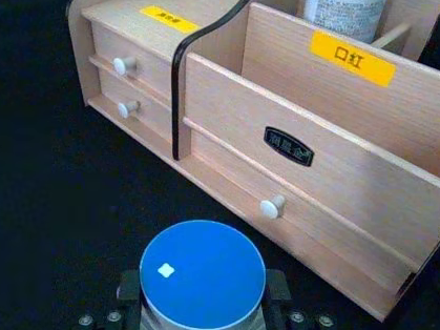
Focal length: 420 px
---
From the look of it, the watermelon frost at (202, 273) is 15 cm from the camera.
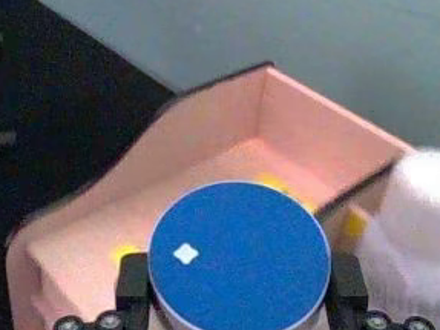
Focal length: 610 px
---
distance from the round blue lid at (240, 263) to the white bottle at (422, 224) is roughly 9 cm
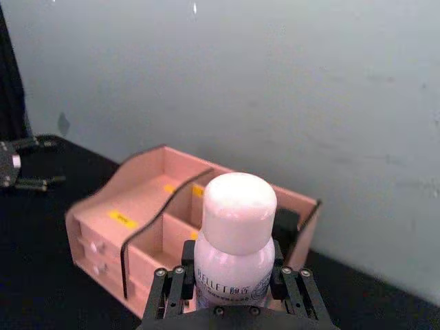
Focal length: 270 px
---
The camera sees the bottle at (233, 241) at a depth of 11 cm.
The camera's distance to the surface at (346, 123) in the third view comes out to 39 cm.
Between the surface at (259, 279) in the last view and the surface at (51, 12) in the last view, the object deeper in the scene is the surface at (51, 12) in the last view.
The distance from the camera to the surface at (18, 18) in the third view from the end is 46 cm.
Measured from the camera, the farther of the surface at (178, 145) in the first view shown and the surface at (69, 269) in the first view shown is the surface at (178, 145) in the first view shown.
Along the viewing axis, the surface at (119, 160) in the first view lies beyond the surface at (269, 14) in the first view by 5 cm.
